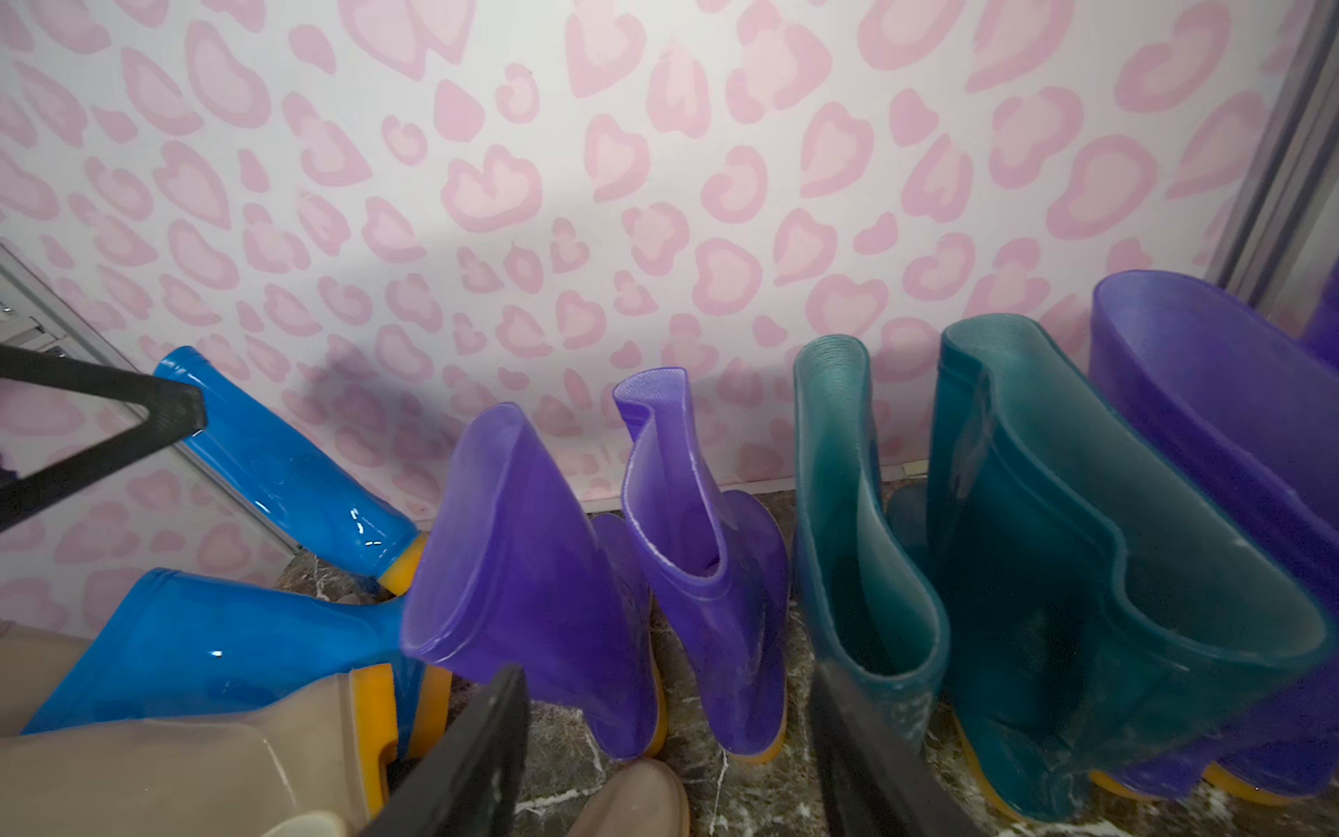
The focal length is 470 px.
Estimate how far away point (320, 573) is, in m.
0.696
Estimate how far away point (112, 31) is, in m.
0.397
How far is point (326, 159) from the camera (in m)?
0.438
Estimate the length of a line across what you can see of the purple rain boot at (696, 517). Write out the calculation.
Real size ≈ 27.3 cm
Edge pixels: (635, 375), (785, 721)
Apparent size = √((785 − 635)² + (721 − 375)²) = 377 px
